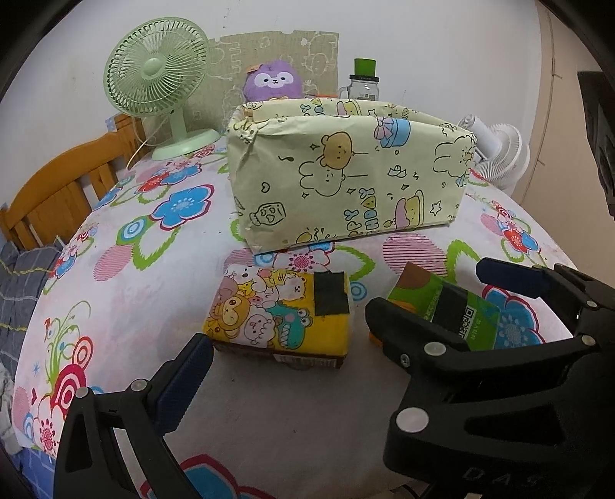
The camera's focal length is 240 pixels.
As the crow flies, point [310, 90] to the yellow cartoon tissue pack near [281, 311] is 64.8cm.
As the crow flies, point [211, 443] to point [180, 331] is 7.4cm.
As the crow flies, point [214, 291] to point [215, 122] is 58.4cm.
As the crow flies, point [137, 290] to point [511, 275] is 27.7cm.
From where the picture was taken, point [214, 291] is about 15.6cm away.
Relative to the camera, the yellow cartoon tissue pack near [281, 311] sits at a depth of 11.6cm.
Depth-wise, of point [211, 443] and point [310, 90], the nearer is point [211, 443].
